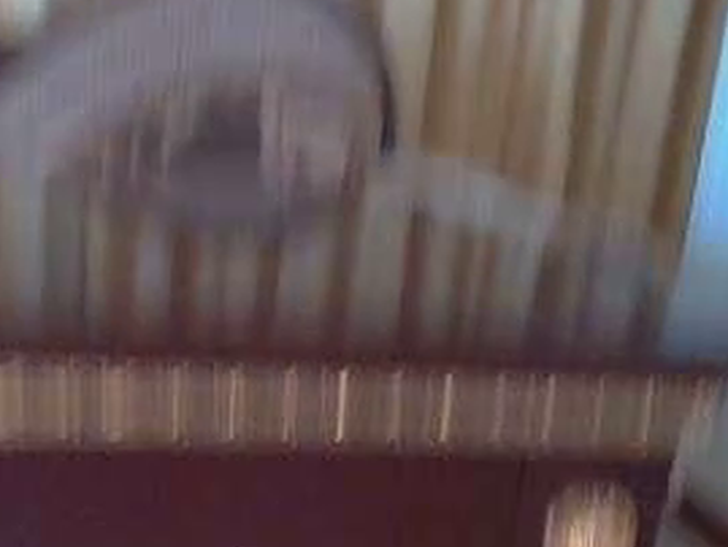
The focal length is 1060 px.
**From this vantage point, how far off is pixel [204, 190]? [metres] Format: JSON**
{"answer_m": 1.7}

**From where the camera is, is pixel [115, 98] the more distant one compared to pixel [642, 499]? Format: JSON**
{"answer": true}

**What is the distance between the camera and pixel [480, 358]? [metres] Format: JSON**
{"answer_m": 0.4}

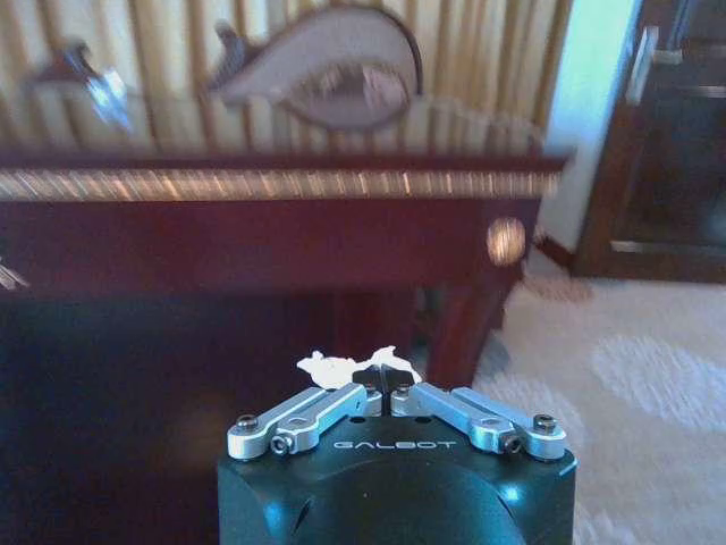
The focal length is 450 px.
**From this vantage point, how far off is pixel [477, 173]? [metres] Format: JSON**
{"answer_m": 0.4}

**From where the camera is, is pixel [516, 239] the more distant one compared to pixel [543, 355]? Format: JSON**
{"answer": false}

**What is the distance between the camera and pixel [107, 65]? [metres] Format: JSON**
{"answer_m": 2.2}

